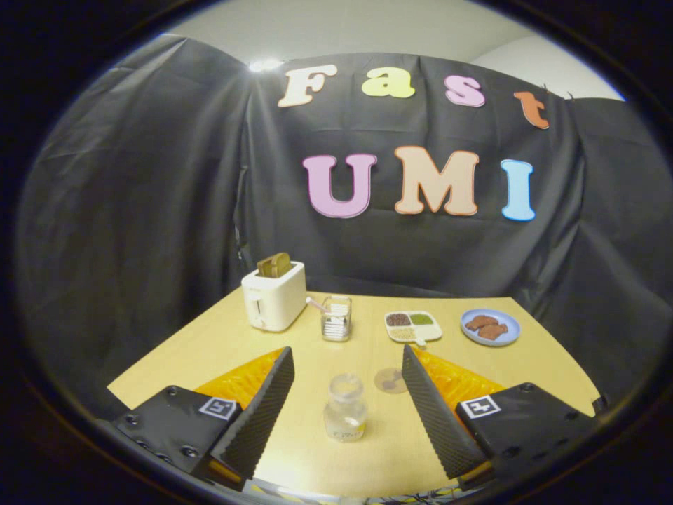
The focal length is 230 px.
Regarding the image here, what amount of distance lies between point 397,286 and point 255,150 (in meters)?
0.936

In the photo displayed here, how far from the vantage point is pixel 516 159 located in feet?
2.270

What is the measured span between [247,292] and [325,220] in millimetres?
506

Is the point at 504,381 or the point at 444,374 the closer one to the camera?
the point at 444,374

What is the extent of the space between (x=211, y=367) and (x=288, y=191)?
31.38 inches

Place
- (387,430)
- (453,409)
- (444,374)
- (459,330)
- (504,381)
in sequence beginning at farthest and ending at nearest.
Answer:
(459,330), (504,381), (387,430), (444,374), (453,409)

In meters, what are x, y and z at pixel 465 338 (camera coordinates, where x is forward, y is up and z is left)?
(0.508, -0.264, -0.342)

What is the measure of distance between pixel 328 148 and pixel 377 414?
100.1 centimetres

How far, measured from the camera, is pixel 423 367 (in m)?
0.104

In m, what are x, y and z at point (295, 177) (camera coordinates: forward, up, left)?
(0.921, 0.367, 0.178)

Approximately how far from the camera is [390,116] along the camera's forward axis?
0.771 meters

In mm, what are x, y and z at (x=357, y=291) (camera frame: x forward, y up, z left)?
(975, -192, -88)

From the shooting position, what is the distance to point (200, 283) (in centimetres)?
85.4

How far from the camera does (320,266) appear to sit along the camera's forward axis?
987 mm

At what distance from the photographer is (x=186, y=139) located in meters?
0.652

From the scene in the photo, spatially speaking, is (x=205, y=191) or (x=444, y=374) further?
(x=205, y=191)

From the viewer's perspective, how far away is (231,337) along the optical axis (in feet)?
1.755

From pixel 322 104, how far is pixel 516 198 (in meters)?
0.968

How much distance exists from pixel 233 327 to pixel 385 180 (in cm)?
79.5

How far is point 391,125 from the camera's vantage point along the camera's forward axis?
2.560ft

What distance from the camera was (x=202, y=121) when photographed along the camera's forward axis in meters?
0.683

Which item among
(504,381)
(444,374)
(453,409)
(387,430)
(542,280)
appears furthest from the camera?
(542,280)

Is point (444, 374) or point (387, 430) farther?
point (387, 430)
